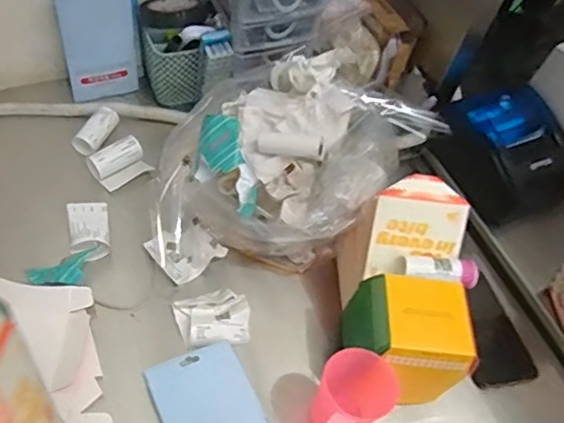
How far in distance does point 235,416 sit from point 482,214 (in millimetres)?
500

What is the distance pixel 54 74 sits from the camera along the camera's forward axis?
0.952 m

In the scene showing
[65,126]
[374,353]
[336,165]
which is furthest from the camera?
[65,126]

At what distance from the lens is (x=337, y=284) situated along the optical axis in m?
0.815

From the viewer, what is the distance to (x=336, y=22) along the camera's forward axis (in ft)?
2.984

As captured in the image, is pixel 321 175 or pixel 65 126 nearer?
pixel 321 175

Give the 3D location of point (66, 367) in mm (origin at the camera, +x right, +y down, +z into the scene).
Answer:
(-267, 193, 650)

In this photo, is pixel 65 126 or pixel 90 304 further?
pixel 65 126

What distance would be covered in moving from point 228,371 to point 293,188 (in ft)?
0.798

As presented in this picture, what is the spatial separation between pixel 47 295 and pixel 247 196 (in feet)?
0.960

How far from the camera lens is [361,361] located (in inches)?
24.81

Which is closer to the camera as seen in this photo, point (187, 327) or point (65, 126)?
point (187, 327)

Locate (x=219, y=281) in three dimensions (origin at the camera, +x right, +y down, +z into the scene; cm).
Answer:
(-9.4, 10.3, 80.4)

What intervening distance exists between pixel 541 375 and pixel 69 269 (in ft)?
2.052

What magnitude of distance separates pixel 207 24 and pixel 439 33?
349 millimetres

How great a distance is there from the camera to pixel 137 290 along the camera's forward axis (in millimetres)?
745

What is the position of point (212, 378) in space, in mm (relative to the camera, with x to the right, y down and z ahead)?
(-87, 202, 661)

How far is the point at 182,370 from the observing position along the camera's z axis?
0.659 meters

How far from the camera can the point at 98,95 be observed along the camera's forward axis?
0.958m

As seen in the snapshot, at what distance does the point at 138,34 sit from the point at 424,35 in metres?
0.449

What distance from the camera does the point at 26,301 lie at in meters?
0.682

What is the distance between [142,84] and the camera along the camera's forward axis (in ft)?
3.218

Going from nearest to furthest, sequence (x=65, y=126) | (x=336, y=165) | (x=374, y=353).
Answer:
(x=374, y=353) < (x=336, y=165) < (x=65, y=126)
